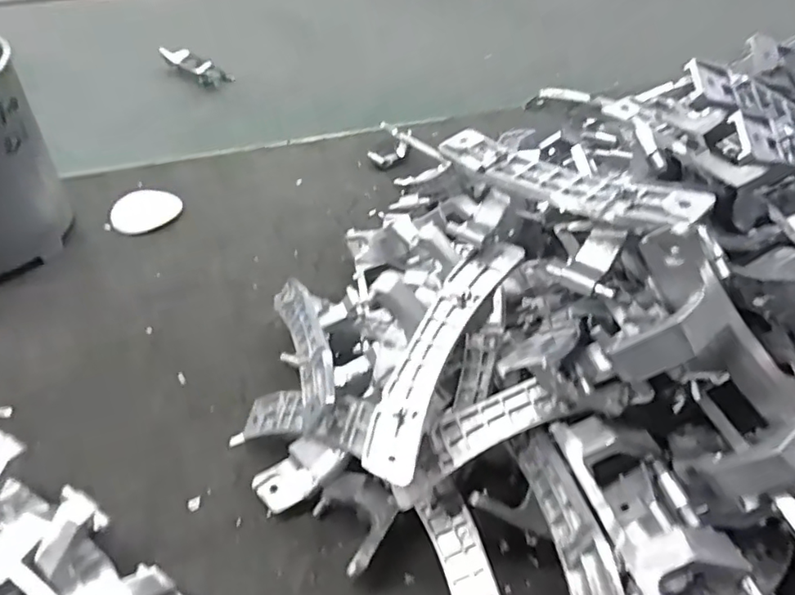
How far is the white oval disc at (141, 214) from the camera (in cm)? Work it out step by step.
Opposite edges: (109, 223), (181, 199)
Physical size ~ 8.2 cm
Size in the image = sqrt((181 - 109)**2 + (223 - 199)**2) = 76 px
Focal length ~ 570 px
Distance = focal length * physical size / size in the image = 570 * 8.2 / 76 = 61.5 cm
